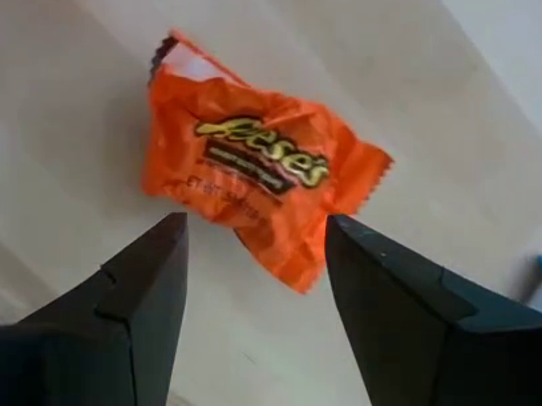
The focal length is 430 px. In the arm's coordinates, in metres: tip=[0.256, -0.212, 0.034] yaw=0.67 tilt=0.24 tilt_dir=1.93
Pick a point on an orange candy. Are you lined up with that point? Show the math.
Orange candy: at (257, 167)
Where the gripper would land: (255, 214)
Gap right in the image ≈ 0.000 m
Gap up in the image ≈ 0.014 m
Image right, in the arm's axes = (cos(yaw), sin(yaw)) = (cos(0.67), sin(0.67)) = (0.784, 0.621)
Image up, in the arm's axes = (-sin(yaw), cos(yaw)) = (-0.621, 0.784)
Move = gap right × image right + gap up × image up = 0.000 × (0.784, 0.621) + 0.014 × (-0.621, 0.784) = (-0.009, 0.011) m
New position = tip + move = (0.256, -0.212) + (-0.009, 0.011) = (0.247, -0.201) m
Distance to move = √((-0.009)² + 0.011²) = 0.014 m
Lined up (within 0.02 m)? 0.014 < 0.02, so yes
